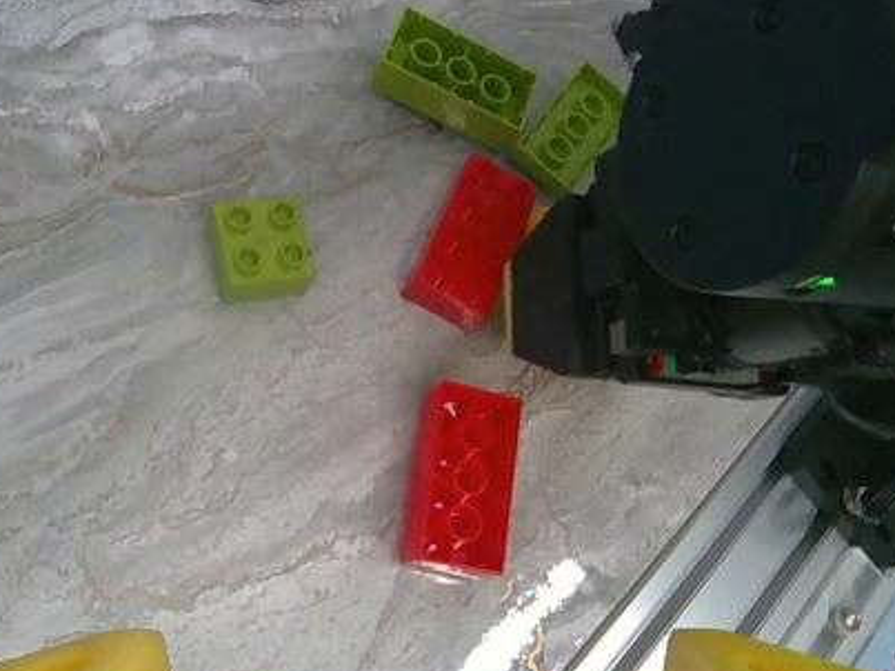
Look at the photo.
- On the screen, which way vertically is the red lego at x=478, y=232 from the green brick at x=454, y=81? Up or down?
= down
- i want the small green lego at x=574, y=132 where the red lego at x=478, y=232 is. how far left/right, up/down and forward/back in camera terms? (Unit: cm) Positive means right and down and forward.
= -4.6, 5.0, -4.5
